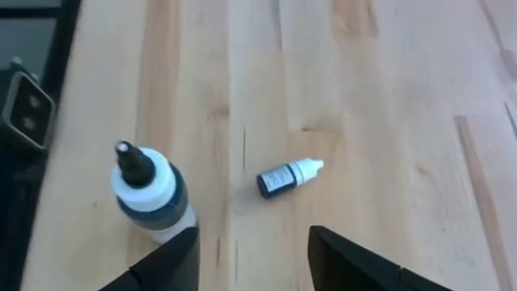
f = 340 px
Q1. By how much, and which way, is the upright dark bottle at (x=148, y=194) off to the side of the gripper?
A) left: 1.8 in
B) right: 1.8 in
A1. A) left: 1.8 in

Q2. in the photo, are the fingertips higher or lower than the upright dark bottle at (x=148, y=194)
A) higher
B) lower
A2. B) lower

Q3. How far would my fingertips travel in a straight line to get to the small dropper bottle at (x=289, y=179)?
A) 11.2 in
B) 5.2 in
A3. B) 5.2 in

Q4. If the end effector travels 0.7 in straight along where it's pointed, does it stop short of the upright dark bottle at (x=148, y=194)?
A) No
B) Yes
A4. B) Yes

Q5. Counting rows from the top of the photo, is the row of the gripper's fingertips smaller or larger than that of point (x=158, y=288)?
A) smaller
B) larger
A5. A) smaller

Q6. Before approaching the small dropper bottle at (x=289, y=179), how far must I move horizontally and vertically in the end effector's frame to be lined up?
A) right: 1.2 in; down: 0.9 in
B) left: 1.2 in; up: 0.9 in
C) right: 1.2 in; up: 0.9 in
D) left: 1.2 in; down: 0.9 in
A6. A) right: 1.2 in; down: 0.9 in

